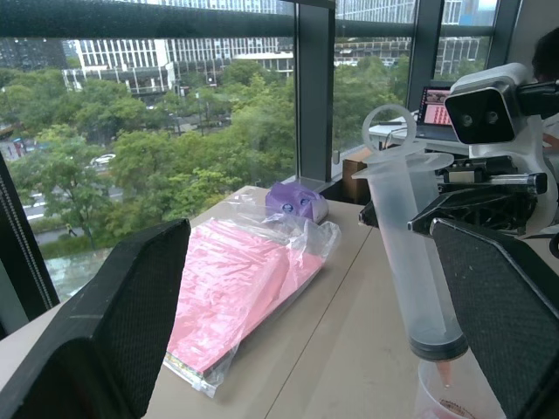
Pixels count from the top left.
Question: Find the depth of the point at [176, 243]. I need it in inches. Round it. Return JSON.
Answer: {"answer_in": 4}

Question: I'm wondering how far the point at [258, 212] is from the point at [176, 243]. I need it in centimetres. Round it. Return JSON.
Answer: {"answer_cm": 61}

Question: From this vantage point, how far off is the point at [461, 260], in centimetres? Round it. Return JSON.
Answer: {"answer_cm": 9}

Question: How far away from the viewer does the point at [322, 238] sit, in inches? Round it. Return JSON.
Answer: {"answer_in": 25}

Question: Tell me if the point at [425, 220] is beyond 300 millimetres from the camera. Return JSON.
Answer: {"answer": false}

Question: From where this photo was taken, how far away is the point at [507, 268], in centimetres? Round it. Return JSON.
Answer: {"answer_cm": 7}

